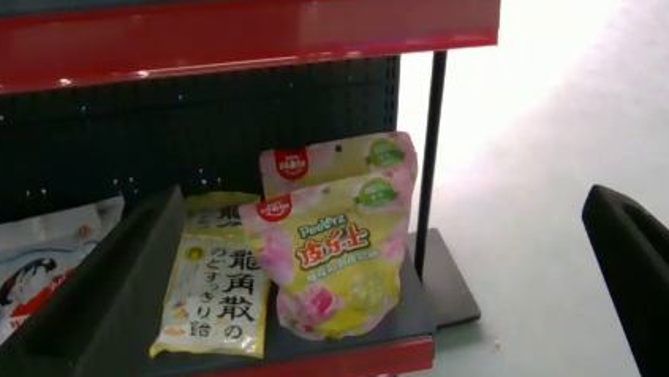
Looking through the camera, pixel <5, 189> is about 74.4 centimetres away.
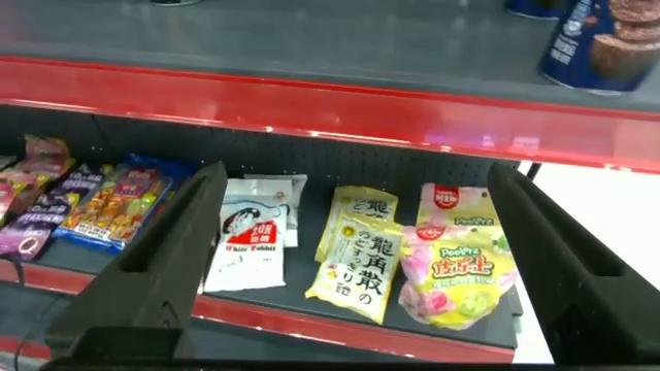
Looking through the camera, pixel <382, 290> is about 56.4 centimetres away.
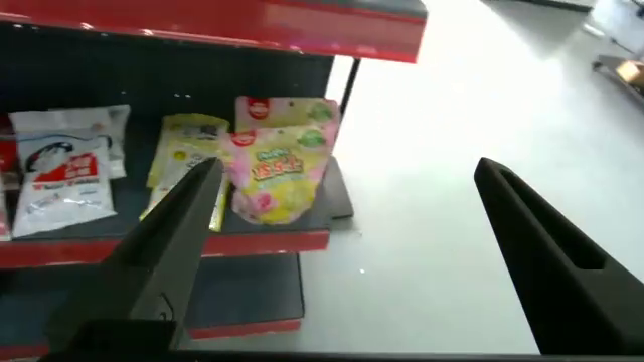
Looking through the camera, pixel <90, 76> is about 62.7 centimetres away.
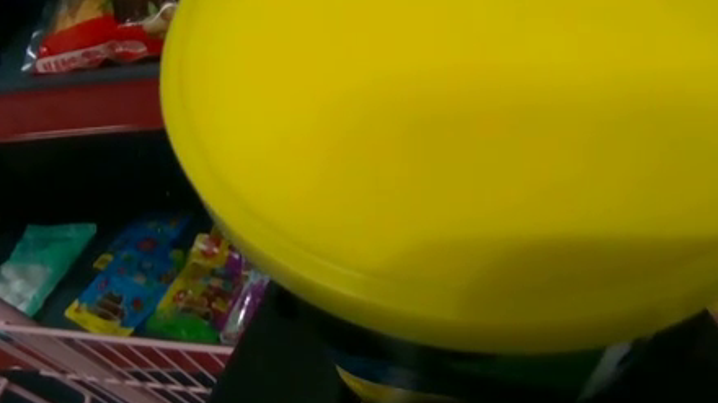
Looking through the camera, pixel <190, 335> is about 76.8 centimetres away.
